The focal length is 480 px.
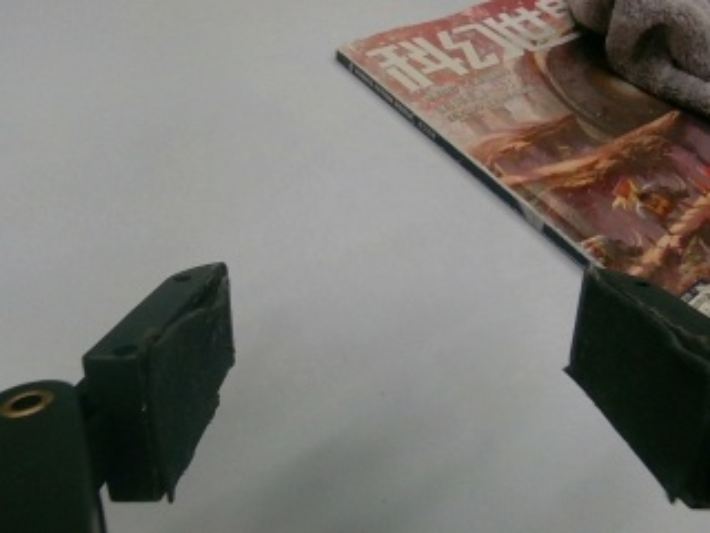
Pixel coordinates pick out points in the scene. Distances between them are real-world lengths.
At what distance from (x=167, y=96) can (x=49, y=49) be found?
7.3cm

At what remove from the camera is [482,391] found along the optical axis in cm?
14.5

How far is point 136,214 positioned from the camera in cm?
17.7

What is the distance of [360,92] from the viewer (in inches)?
9.46

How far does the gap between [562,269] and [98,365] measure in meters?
0.160

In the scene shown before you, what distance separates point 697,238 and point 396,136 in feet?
0.425

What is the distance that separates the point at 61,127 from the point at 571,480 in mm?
230

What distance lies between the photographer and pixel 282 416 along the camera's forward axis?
135mm

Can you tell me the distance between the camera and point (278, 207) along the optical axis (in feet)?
0.609

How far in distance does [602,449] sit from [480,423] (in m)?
0.035

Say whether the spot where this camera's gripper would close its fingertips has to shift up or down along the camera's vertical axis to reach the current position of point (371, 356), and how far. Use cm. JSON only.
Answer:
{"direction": "down", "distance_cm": 2.0}

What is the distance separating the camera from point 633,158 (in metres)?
0.216

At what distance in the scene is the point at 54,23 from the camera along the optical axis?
257 mm

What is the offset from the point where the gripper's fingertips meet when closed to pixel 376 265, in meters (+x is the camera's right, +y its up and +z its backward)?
(-0.002, 0.008, -0.059)

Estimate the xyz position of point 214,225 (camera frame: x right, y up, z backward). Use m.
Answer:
(-0.052, 0.015, -0.177)

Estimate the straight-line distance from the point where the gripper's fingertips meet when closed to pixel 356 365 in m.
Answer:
0.041

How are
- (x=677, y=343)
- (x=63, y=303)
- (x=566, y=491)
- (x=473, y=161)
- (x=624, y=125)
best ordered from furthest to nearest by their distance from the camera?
(x=624, y=125) → (x=473, y=161) → (x=63, y=303) → (x=566, y=491) → (x=677, y=343)

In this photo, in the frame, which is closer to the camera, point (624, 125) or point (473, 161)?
point (473, 161)

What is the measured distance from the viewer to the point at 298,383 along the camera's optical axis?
14.2 centimetres

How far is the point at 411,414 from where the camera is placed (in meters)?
0.139

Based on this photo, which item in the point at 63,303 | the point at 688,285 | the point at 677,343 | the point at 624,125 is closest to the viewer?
the point at 677,343

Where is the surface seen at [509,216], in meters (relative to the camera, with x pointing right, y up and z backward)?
(0.062, 0.020, -0.194)

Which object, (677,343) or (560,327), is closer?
(677,343)

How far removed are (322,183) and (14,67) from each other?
164mm

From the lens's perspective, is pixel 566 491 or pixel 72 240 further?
pixel 72 240

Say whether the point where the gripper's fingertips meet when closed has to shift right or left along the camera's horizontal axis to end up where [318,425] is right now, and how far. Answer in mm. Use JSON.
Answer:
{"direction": "left", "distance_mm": 20}

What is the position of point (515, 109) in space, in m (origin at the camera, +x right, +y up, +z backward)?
(0.078, 0.076, -0.232)
